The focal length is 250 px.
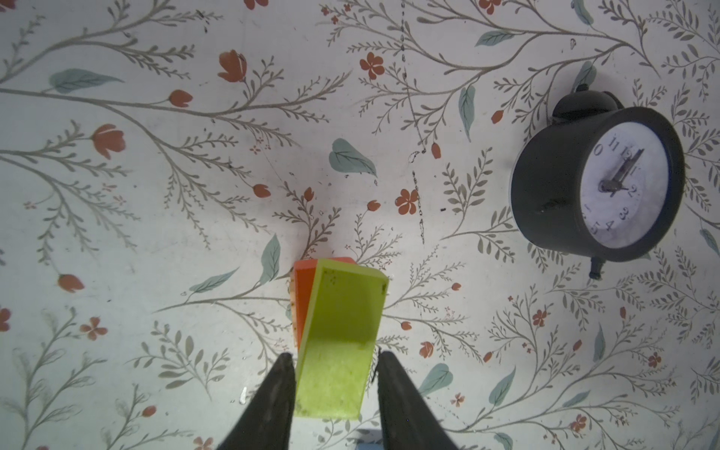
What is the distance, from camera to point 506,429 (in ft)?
0.672

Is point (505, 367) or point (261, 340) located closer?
point (261, 340)

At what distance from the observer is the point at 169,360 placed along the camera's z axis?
0.151 meters

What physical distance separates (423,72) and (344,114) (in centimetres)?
5.8

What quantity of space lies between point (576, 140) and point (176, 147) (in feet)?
0.751

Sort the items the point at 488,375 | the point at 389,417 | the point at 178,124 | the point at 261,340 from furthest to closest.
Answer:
1. the point at 488,375
2. the point at 261,340
3. the point at 178,124
4. the point at 389,417

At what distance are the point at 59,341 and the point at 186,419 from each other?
0.266ft

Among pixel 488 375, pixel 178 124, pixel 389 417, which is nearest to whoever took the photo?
pixel 389 417

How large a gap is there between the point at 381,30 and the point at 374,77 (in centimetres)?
2.6

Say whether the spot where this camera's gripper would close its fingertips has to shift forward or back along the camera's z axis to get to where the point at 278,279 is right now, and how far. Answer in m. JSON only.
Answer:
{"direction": "forward", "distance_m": 0.064}

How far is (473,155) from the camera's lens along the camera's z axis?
0.174 meters

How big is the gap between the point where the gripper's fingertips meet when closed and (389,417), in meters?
0.026

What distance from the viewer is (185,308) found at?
0.150m

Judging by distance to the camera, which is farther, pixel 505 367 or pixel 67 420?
pixel 505 367

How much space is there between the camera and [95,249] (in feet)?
0.452

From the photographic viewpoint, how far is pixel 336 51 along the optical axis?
151mm

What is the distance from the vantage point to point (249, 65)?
0.143 metres

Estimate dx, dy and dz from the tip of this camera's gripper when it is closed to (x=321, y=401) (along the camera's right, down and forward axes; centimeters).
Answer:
(-0.7, 1.9, 1.2)

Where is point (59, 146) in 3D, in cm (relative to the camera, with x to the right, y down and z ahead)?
(-14.4, -3.7, 13.0)

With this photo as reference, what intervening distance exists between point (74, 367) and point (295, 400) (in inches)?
5.34

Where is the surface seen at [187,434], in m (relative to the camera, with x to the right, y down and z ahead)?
(-0.094, 0.123, 0.157)

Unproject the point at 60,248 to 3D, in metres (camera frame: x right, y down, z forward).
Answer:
(-0.148, 0.013, 0.135)

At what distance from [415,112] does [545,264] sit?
0.150 meters

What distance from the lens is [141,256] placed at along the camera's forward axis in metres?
0.142

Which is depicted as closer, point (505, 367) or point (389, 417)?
point (389, 417)

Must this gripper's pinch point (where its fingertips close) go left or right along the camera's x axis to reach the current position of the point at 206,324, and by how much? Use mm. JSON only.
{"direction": "left", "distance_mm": 79}

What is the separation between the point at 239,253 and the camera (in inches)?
5.99
